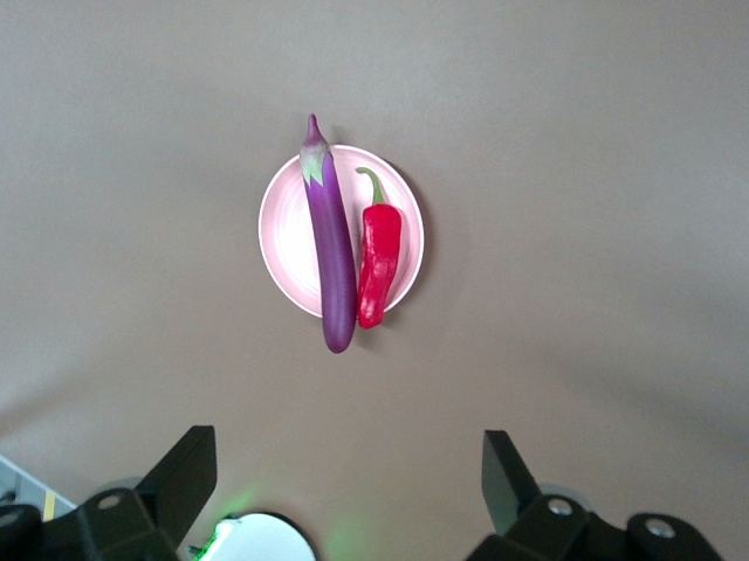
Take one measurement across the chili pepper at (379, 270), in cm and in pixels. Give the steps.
True size ~ 15.6 cm
Edges: (378, 177), (380, 321)
Size in pixels = sqrt((380 - 378)**2 + (321 - 177)**2) = 144 px
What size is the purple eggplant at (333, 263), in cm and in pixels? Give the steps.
True size ~ 24.8 cm
Edges: (314, 114), (345, 347)
Size in pixels = sqrt((345 - 314)**2 + (347 - 114)**2) = 235 px
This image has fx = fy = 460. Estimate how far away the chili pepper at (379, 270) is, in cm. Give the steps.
Depth = focal length * true size / size in pixels = 460 * 15.6 / 144 = 49.8 cm
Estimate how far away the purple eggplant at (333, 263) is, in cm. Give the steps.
Depth = focal length * true size / size in pixels = 460 * 24.8 / 235 = 48.5 cm
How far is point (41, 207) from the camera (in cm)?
66.2
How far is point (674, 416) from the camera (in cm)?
46.8
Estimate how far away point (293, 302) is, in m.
0.574
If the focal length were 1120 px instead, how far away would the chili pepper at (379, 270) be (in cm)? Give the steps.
Depth = focal length * true size / size in pixels = 1120 * 15.6 / 144 = 121.3 cm
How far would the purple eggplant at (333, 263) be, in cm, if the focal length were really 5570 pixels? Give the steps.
Depth = focal length * true size / size in pixels = 5570 * 24.8 / 235 = 587.8 cm
